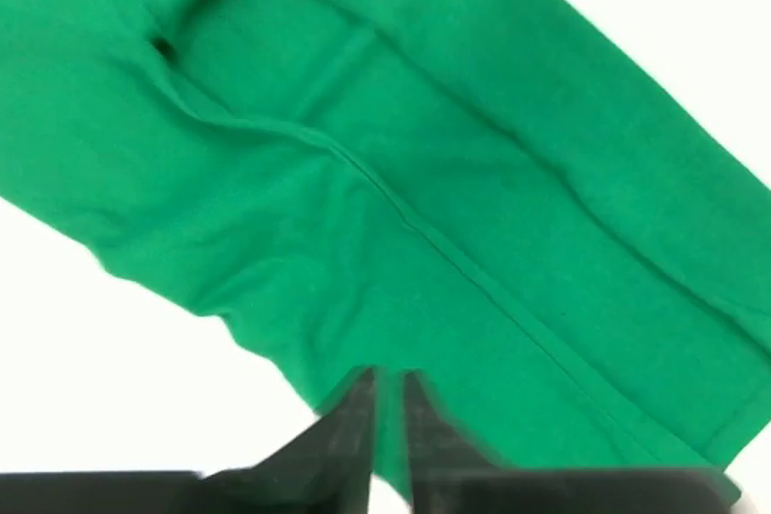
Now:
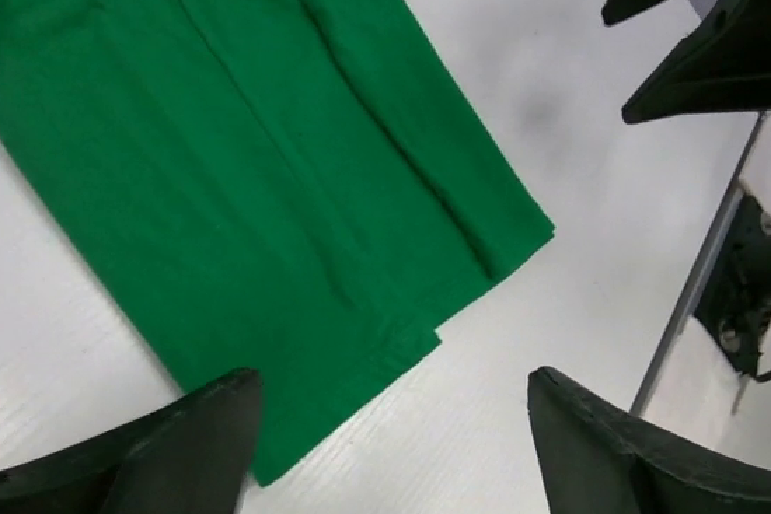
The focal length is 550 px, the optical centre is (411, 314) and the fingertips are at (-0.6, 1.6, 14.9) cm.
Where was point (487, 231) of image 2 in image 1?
out of view
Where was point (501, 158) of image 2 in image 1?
out of view
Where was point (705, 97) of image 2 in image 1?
out of view
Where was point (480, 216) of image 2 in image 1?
out of view
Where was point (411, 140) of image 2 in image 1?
[683, 264]
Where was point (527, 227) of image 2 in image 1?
out of view
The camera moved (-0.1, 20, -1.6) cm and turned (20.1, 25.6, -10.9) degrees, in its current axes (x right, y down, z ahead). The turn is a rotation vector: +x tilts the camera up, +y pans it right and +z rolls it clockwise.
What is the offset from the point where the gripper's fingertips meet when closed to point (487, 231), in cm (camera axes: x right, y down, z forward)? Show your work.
Match in image 1: out of view, so can't triangulate
Depth ~ 33.8 cm
Right of the camera = (x - centre x) * depth / focal length = (487 - 411) * 33.8 / 550 = 4.7 cm
Down from the camera = (y - centre y) * depth / focal length = (231 - 314) * 33.8 / 550 = -5.1 cm
From the fingertips = (right, down, depth) - fingertips = (4.7, -5.1, 33.8) - (-0.6, 1.6, 14.9) = (5.3, -6.7, 18.9) cm
Would the fingertips close on that exact spot? no
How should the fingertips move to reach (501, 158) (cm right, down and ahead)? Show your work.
Match in image 1: out of view, so can't triangulate
Depth ~ 36.4 cm
Right of the camera = (x - centre x) * depth / focal length = (501 - 411) * 36.4 / 550 = 6.0 cm
Down from the camera = (y - centre y) * depth / focal length = (158 - 314) * 36.4 / 550 = -10.3 cm
From the fingertips = (right, down, depth) - fingertips = (6.0, -10.3, 36.4) - (-0.6, 1.6, 14.9) = (6.6, -11.9, 21.5) cm
Would the fingertips close on that exact spot? no
